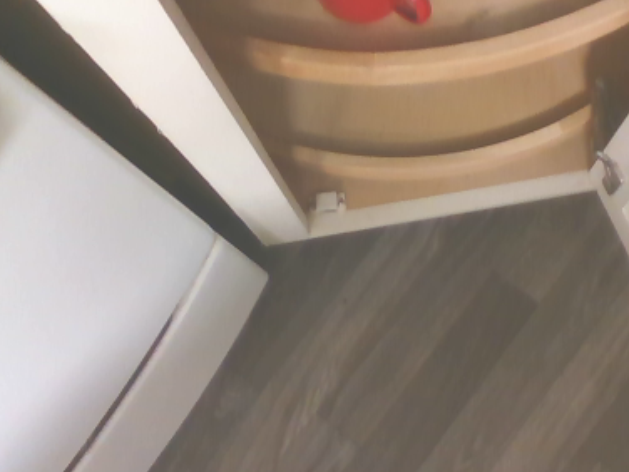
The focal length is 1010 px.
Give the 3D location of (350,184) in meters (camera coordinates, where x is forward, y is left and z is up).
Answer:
(1.084, -0.038, 0.055)

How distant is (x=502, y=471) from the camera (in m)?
1.119

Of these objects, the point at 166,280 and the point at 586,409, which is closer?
the point at 166,280

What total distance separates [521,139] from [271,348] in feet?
1.242

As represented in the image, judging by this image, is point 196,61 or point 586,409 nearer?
point 196,61

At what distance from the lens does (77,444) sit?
84.6 centimetres

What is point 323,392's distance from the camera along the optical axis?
1154 millimetres

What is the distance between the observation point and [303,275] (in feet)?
3.854

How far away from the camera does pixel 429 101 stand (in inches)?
41.38

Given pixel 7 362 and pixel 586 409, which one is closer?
pixel 7 362

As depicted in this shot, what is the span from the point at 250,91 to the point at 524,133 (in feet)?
0.943

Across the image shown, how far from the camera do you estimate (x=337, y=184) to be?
1.084 m

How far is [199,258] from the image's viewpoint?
0.859m

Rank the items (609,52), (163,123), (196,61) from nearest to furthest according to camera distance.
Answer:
(196,61) < (163,123) < (609,52)

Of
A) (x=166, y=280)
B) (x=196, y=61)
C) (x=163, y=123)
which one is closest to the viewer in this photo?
(x=196, y=61)

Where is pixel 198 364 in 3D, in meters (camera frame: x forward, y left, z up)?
(1.002, 0.113, -0.125)

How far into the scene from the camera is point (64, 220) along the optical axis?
63.5cm

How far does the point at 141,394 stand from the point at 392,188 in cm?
35.1

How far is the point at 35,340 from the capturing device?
2.247 ft

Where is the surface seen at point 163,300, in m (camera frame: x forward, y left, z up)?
(0.836, 0.123, -0.053)

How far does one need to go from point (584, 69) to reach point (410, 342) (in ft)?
1.175

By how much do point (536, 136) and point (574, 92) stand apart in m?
0.076

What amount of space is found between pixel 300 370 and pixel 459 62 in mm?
538
